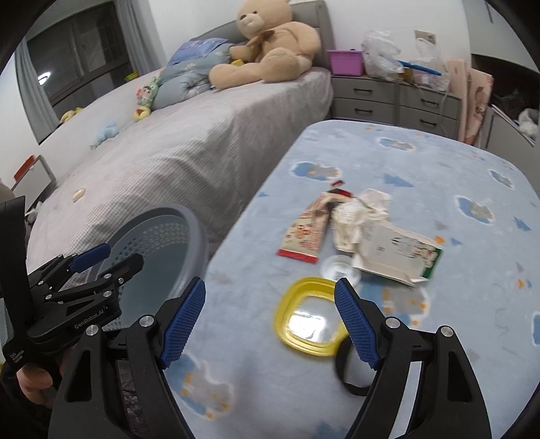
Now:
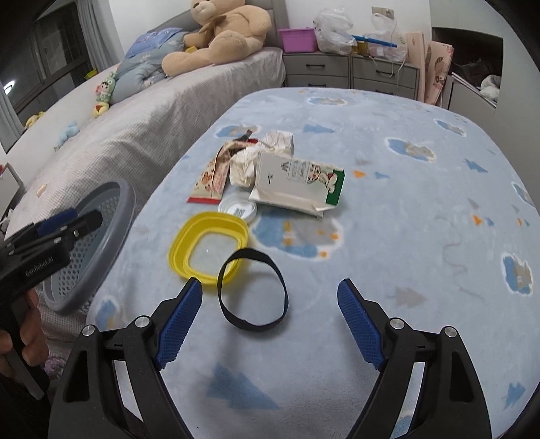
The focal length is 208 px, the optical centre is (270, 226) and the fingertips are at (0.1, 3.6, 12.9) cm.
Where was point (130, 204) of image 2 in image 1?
[204, 245]
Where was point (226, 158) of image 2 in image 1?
[323, 212]
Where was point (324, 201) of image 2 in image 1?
[419, 274]
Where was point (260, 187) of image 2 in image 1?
[367, 257]
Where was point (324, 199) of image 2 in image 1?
[420, 271]
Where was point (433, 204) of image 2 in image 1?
[492, 270]
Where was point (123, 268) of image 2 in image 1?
[202, 322]
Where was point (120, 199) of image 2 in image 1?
[191, 238]
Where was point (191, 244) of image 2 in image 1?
[292, 308]
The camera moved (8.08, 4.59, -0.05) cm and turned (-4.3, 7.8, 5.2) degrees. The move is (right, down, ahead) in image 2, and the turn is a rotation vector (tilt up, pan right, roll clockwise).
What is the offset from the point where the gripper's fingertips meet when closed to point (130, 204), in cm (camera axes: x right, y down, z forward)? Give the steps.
Same point in image 1: (204, 245)
Lens distortion: too large to triangulate
Estimated depth ≈ 24.4 cm
Right of the camera ≈ -19.8 cm
Down from the camera ≈ -3.0 cm
Offset = (right, down, depth) − fingertips = (-19.8, -3.0, 24.4) − (0.1, 3.6, 12.9) = (-19.9, -6.6, 11.5) cm
Is that point where the fingertips would close? no
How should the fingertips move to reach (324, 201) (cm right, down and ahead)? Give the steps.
Same point in image 1: (419, 274)
Lens distortion: too large to triangulate
Estimated depth ≈ 18.8 cm
Right of the camera = (x − centre x) × depth / focal length = (324 − 270) × 18.8 / 208 = 4.9 cm
Down from the camera = (y − centre y) × depth / focal length = (201 − 226) × 18.8 / 208 = -2.3 cm
Offset = (right, down, depth) − fingertips = (4.9, -2.3, 18.8) − (0.1, 3.6, 12.9) = (4.8, -5.9, 5.9) cm
Is that point where the fingertips would close? no
